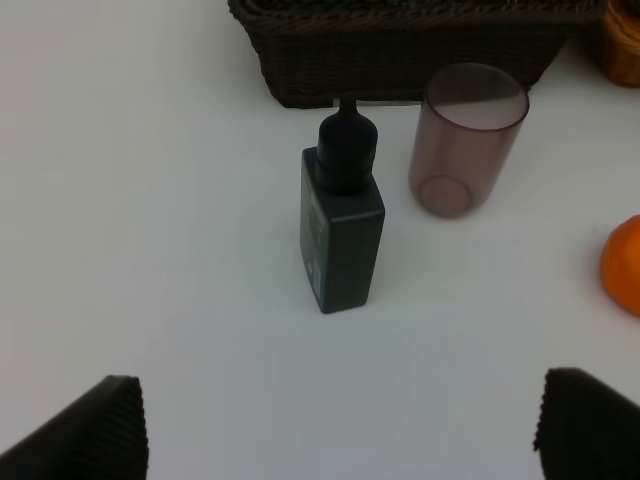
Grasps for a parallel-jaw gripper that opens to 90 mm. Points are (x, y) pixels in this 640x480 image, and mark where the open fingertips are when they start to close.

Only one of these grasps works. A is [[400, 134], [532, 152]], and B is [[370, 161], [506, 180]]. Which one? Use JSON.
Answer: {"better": "A", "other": "slips"}

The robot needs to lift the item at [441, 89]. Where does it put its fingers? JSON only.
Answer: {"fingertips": [[403, 115], [531, 150]]}

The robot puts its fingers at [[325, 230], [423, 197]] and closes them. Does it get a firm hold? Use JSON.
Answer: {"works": false, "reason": "misses"}

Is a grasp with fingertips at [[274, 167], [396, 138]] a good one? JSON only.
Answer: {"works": true}

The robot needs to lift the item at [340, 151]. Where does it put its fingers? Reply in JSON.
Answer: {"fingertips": [[299, 177], [392, 162]]}

